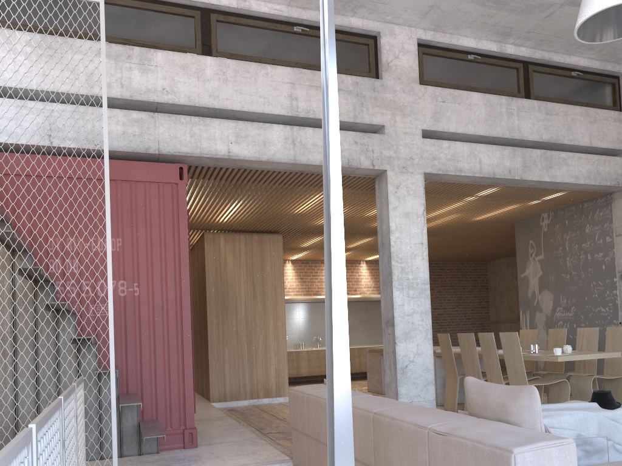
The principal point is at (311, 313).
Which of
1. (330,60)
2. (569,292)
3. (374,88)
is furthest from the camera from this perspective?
(569,292)

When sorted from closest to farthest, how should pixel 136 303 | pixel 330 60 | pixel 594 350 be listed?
pixel 330 60 < pixel 136 303 < pixel 594 350

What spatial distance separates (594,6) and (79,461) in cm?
442

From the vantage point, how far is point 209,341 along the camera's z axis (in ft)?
31.6

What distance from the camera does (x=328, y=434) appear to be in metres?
2.13

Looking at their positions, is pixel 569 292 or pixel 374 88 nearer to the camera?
pixel 374 88

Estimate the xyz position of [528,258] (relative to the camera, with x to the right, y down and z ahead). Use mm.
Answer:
(4094, -1024, 10014)

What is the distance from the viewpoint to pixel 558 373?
290 inches

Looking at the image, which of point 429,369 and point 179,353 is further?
point 429,369

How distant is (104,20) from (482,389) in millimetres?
4350

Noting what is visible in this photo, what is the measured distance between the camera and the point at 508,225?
34.9 feet

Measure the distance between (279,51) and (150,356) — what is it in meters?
3.84

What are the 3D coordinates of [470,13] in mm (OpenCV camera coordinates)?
(1959, -3692, 6545)

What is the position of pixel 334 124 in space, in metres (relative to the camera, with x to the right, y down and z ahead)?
(0.09, -0.76, 2.16)

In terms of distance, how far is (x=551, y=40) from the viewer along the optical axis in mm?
7256

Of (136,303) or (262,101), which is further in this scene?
(262,101)

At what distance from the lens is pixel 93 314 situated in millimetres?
5478

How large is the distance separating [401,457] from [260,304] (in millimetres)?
7238

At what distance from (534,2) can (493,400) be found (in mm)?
5822

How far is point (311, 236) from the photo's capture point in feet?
35.9

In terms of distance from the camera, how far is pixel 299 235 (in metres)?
10.8

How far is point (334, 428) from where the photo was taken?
82.2 inches

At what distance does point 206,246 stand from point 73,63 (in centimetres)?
450
